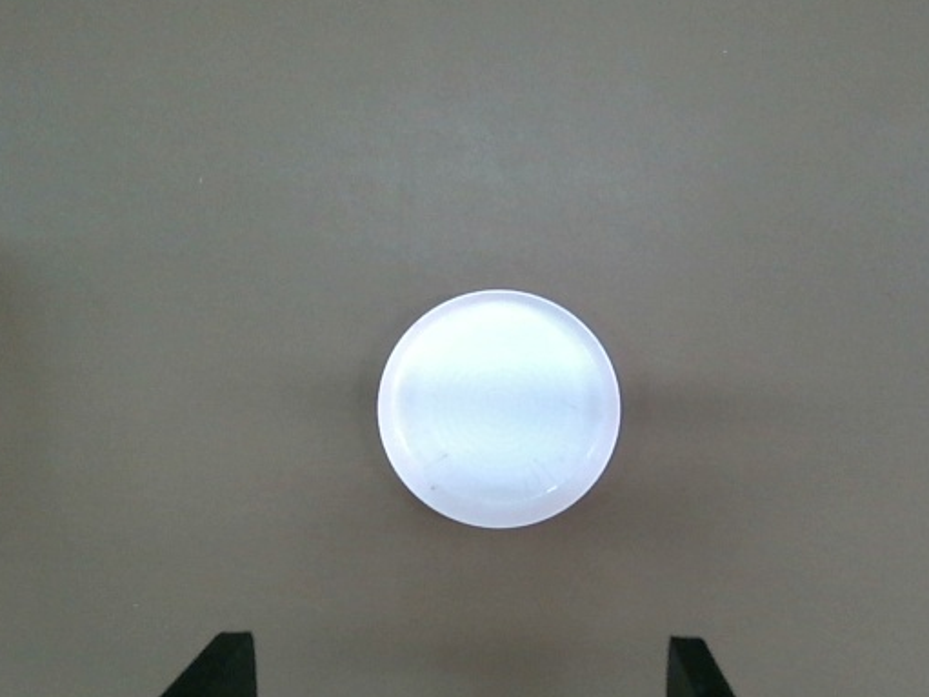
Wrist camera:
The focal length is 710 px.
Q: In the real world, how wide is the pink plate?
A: 18.5cm
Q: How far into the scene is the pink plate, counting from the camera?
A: 54.7cm
